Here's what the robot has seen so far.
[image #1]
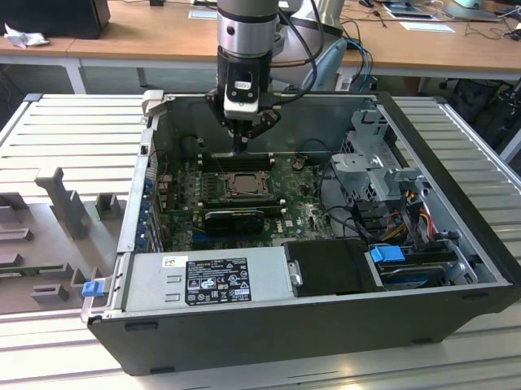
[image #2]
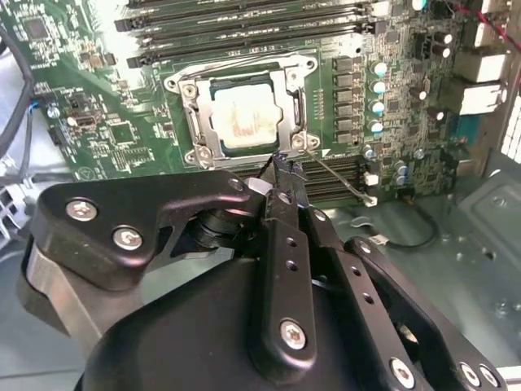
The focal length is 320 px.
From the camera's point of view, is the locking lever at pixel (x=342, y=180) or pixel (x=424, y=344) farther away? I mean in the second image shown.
the locking lever at pixel (x=342, y=180)
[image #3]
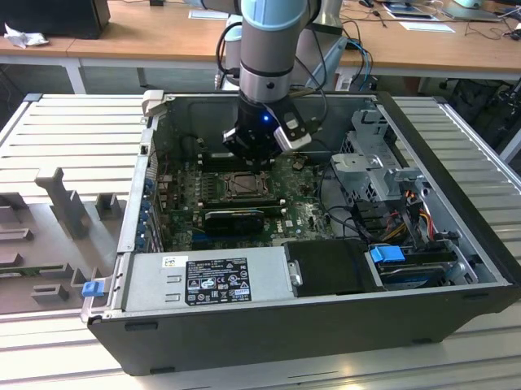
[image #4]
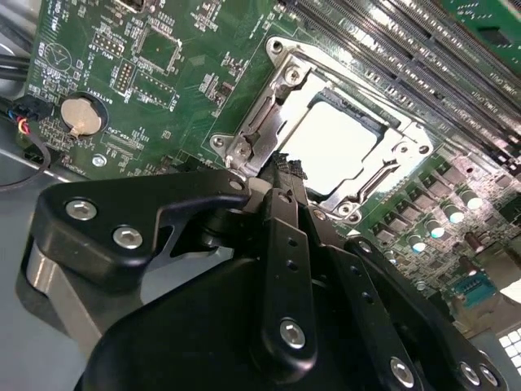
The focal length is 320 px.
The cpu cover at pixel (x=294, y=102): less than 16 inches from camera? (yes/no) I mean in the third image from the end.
yes
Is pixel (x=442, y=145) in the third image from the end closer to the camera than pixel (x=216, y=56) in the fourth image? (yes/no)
no
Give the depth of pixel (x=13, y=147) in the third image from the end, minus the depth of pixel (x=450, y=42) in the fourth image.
4.5 inches
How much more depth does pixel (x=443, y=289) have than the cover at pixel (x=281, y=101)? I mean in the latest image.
3.1 inches
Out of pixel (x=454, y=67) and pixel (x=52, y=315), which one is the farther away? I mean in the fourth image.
pixel (x=454, y=67)
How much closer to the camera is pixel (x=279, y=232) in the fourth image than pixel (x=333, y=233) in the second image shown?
0.9 inches
